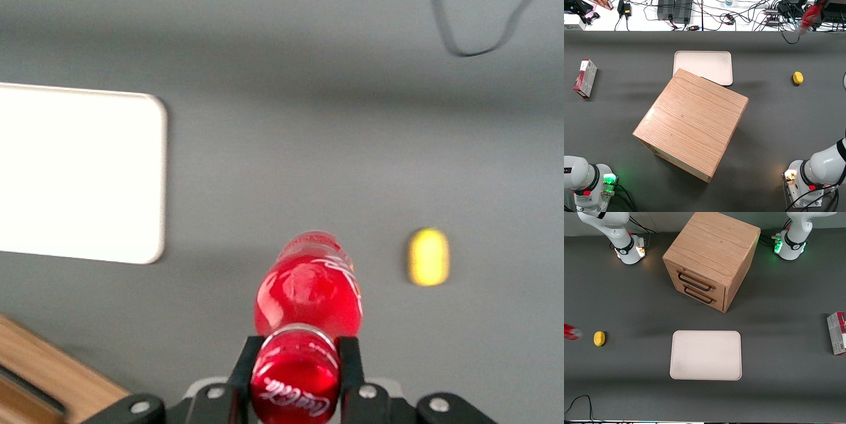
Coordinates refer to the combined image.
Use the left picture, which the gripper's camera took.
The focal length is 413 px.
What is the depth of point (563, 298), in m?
0.641
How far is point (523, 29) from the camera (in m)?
0.591
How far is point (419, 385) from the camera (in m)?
0.669
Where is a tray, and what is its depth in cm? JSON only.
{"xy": [66, 173], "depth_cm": 64.3}
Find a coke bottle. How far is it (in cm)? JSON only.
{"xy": [307, 288], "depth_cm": 16.4}
